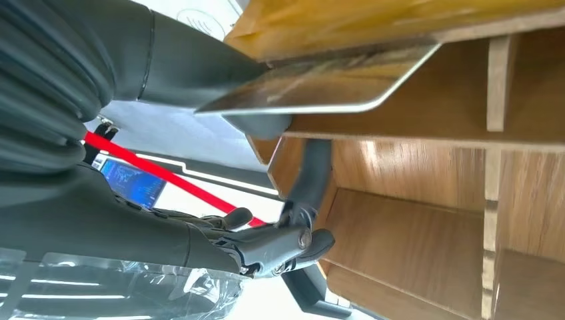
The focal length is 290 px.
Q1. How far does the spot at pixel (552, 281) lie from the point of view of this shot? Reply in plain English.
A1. From where the picture was taken, the spot at pixel (552, 281) is about 15.5 cm away.

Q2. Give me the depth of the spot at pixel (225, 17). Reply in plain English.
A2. The spot at pixel (225, 17) lies at roughly 15.7 cm from the camera.

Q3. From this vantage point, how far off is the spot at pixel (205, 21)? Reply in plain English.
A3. The spot at pixel (205, 21) has a depth from the camera of 16.6 cm.

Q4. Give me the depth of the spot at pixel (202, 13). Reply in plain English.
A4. The distance between the camera and the spot at pixel (202, 13) comes out to 16.1 cm.

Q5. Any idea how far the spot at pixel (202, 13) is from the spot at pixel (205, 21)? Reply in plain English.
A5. A straight line from the spot at pixel (202, 13) to the spot at pixel (205, 21) would be 0.6 cm long.

